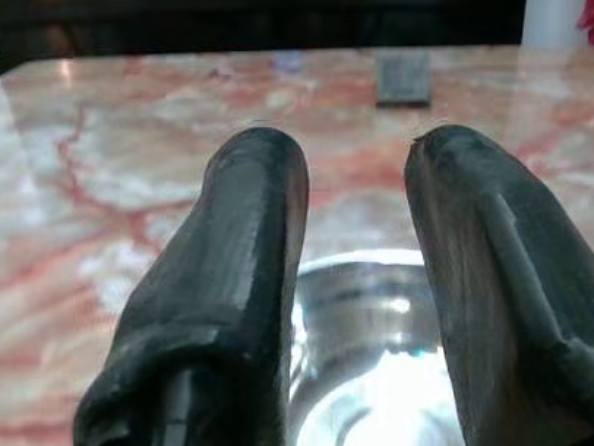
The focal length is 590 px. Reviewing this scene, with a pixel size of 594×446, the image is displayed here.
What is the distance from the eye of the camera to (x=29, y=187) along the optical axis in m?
0.503

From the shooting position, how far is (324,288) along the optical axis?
26.0 cm

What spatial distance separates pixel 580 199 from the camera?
426 millimetres

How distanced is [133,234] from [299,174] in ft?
1.136

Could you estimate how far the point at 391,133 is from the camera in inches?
22.64

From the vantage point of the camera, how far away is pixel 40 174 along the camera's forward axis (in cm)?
52.5

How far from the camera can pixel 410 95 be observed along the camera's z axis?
2.089ft

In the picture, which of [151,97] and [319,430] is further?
[151,97]

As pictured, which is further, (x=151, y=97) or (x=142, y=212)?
(x=151, y=97)

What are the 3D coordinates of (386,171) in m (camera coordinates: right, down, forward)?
(0.074, -0.042, 0.489)

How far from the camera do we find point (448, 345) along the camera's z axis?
0.088m

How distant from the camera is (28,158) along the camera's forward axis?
22.22 inches

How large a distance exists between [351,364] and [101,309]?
0.158 metres

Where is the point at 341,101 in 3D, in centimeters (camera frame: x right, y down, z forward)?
(5.1, -13.8, 68.2)

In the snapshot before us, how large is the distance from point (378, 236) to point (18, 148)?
15.03 inches

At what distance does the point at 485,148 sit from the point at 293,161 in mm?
28

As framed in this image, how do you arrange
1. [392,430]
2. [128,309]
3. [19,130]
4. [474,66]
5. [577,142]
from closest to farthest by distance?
1. [128,309]
2. [392,430]
3. [577,142]
4. [19,130]
5. [474,66]

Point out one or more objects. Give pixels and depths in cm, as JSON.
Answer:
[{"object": "shiny bowl", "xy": [369, 423], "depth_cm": 23.4}]
